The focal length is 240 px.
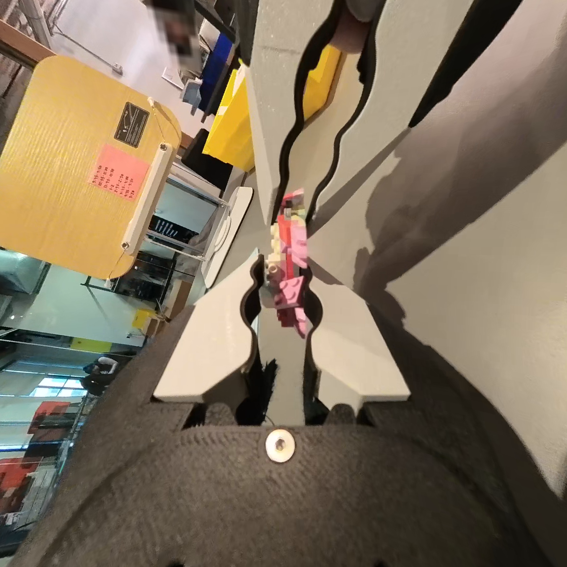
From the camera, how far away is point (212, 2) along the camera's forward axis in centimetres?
496.4

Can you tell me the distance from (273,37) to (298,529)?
13.4 cm

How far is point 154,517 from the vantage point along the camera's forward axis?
0.041 m

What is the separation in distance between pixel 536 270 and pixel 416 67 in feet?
0.314

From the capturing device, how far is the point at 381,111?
8.9 cm

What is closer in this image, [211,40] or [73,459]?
[73,459]

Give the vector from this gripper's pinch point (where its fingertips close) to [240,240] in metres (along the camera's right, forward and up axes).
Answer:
(-0.079, 0.287, 0.065)

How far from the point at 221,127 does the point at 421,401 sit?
0.483 m

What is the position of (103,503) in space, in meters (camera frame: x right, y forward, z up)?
(-0.032, 0.042, -0.039)

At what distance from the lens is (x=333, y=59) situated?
0.318 meters

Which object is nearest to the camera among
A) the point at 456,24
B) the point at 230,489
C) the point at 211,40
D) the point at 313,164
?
the point at 230,489

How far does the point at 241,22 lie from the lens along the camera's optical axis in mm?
82

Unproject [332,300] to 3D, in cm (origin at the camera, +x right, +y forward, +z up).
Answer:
(2.0, 9.8, -0.7)

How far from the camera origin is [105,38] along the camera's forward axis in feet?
12.436

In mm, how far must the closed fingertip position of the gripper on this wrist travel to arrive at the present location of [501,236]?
113

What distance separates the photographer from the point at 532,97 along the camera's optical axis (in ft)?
0.410

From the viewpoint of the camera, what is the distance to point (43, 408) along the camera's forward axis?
3921mm

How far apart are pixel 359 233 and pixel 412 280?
65 millimetres

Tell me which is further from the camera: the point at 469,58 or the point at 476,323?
the point at 476,323

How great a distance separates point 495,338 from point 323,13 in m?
0.143

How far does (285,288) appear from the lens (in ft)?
0.374

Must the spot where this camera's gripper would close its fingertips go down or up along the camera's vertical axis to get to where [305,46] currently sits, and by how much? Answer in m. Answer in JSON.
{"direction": "up", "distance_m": 0.068}

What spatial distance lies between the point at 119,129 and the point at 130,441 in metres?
0.550

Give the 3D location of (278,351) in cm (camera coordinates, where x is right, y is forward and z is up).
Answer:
(-0.5, 23.4, -6.7)

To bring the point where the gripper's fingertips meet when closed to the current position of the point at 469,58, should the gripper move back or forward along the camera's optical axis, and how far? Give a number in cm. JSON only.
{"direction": "back", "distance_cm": 7.3}

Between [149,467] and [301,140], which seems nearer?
[149,467]

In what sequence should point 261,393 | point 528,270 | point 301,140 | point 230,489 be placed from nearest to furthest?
point 230,489, point 528,270, point 261,393, point 301,140
